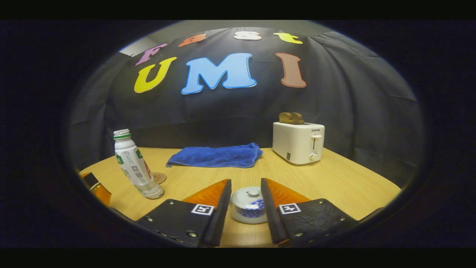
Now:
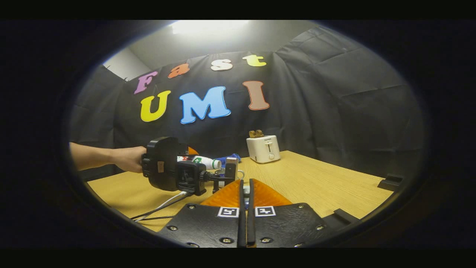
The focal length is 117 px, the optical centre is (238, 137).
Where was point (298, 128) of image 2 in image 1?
[337, 121]
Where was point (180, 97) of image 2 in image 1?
[188, 63]
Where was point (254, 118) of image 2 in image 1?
[285, 97]
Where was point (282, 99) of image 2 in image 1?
[321, 80]
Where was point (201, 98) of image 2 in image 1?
[216, 64]
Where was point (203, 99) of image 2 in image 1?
[219, 64]
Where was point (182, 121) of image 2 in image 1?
[183, 91]
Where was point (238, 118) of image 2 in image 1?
[264, 93]
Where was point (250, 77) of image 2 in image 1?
[284, 50]
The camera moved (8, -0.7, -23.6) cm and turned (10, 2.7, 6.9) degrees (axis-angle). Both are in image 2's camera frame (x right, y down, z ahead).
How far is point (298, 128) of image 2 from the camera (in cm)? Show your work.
In image 1: (337, 121)
Lens distortion: too large to triangulate
Depth: about 71.6 cm
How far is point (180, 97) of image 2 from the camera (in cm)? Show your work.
In image 1: (188, 63)
Lens distortion: too large to triangulate
Depth: about 79.0 cm
